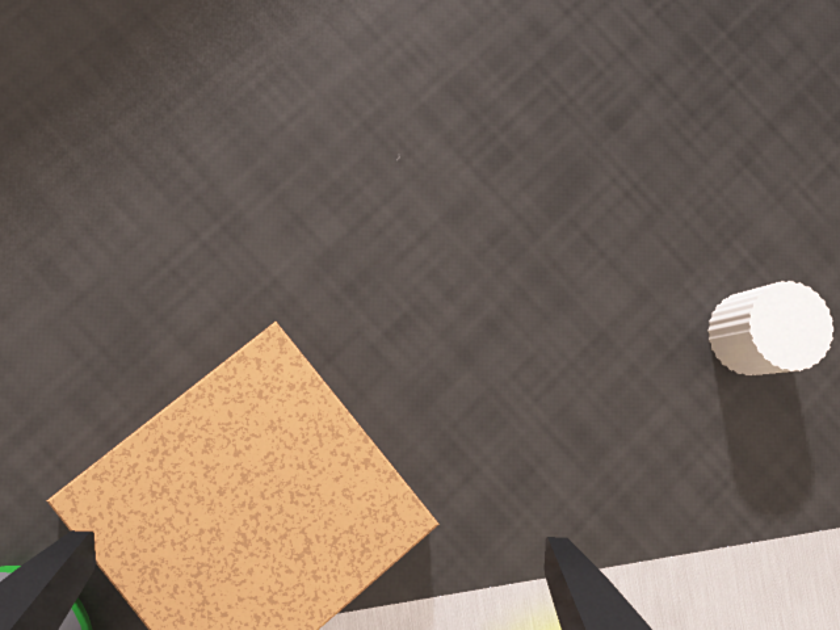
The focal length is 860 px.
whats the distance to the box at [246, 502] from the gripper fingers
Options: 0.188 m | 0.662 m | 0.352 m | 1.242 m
0.188 m

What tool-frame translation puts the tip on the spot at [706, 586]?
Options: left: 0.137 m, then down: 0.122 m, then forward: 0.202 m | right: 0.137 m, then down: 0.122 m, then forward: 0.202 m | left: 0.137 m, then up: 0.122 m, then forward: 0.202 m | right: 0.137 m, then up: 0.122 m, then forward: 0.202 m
right: 0.137 m, then down: 0.122 m, then forward: 0.202 m

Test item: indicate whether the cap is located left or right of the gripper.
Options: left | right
right

